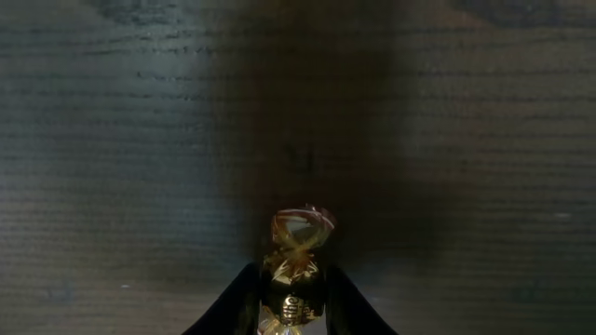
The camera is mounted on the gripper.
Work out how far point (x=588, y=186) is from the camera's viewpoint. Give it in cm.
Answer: Roughly 9.3cm.
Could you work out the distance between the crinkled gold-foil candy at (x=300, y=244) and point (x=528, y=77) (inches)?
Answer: That's roughly 3.0in.
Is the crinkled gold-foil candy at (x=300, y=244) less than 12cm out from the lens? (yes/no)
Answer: yes
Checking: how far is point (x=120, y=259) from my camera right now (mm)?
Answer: It's 103mm away.
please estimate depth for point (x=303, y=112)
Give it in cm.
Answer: Close to 8.4cm.
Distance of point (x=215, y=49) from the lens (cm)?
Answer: Somewhere near 7.8cm.
